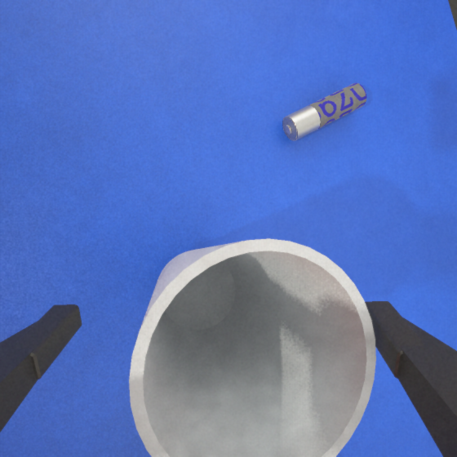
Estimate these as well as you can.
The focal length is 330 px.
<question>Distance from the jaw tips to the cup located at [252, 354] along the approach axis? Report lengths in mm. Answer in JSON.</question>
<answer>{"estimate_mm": 25}</answer>
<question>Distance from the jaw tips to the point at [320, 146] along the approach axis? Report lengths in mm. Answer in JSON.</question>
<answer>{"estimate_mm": 113}</answer>
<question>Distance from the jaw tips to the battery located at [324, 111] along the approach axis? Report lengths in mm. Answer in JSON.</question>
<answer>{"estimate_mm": 102}</answer>
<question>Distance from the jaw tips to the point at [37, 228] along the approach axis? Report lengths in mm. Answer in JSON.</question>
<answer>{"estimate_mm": 58}</answer>
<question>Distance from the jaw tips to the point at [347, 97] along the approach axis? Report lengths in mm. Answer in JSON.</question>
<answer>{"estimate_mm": 109}</answer>
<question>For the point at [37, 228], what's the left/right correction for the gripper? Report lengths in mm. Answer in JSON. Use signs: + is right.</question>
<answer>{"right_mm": -91}</answer>
